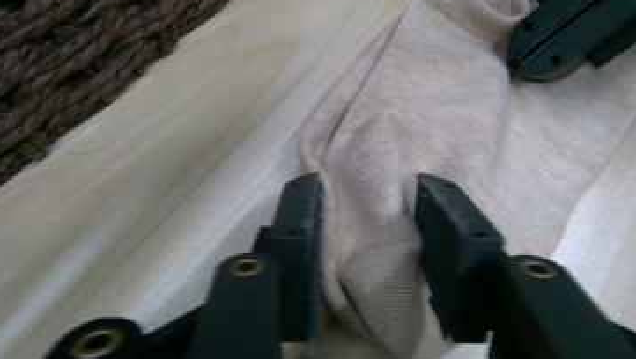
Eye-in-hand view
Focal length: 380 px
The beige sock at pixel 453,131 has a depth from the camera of 10.0 cm.
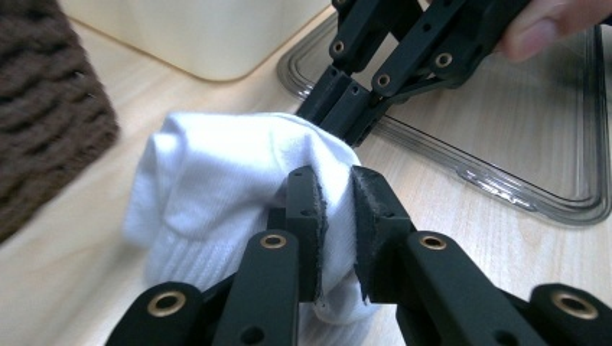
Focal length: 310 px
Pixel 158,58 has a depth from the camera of 19.6 cm.
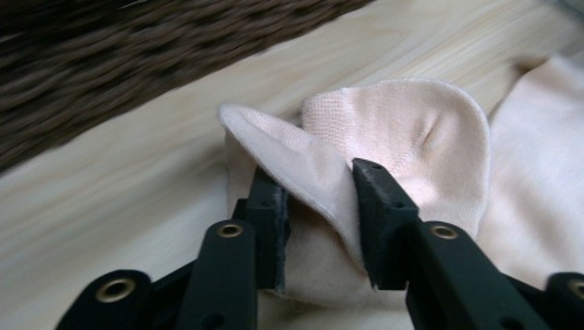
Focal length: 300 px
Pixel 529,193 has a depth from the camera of 13.5 cm.
